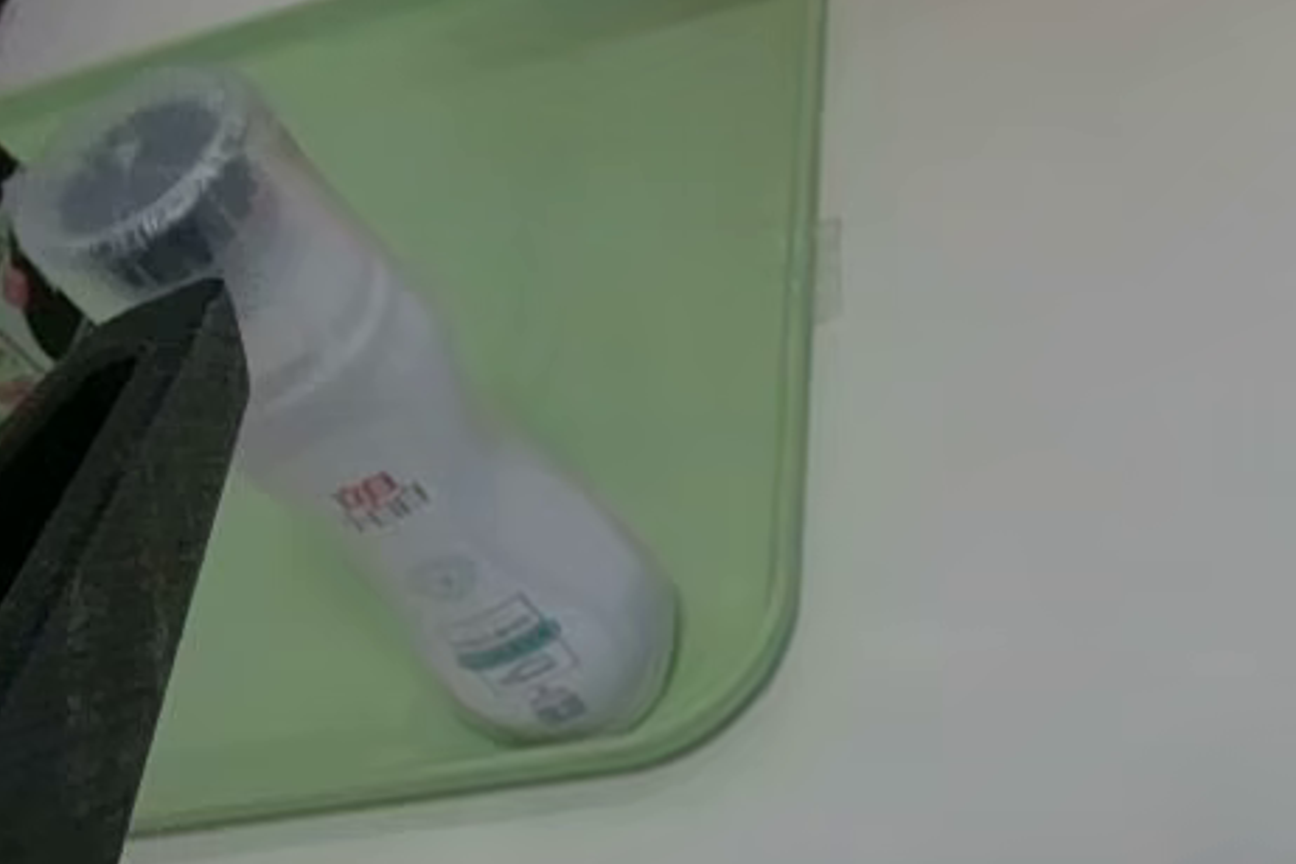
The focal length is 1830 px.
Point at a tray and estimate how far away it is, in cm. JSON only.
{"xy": [545, 99], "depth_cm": 47.4}
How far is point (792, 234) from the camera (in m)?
0.41
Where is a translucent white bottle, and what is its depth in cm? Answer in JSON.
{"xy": [169, 197], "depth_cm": 24.1}
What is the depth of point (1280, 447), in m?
0.33
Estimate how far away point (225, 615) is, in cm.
40.3
